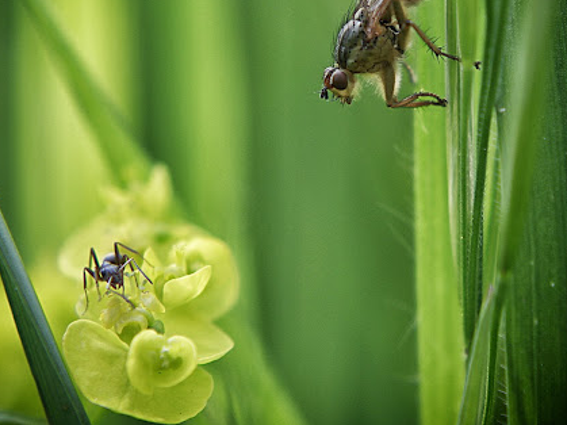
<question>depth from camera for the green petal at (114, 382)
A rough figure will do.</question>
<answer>Around 5 centimeters.</answer>
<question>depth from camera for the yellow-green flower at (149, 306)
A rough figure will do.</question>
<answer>Around 5 centimeters.</answer>
